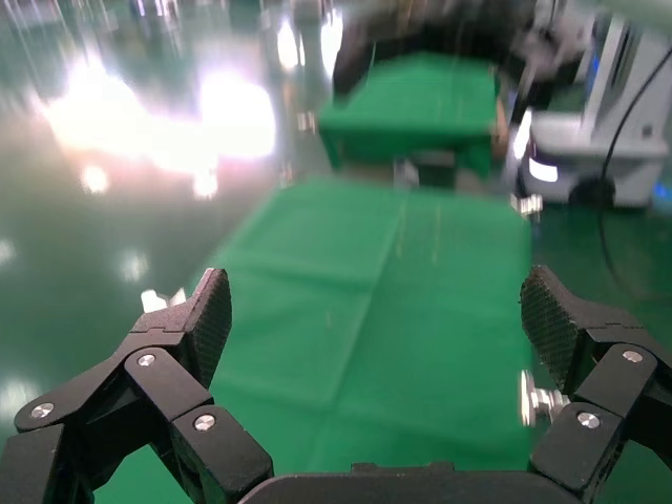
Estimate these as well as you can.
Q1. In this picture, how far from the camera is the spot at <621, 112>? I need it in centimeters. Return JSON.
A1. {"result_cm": 196}

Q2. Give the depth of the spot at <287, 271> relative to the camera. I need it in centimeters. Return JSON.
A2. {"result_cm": 86}

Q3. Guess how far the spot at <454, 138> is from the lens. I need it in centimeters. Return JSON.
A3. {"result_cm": 145}

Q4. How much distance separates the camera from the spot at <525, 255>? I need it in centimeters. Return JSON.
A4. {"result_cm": 89}

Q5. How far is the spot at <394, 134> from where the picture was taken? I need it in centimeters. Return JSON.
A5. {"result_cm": 149}

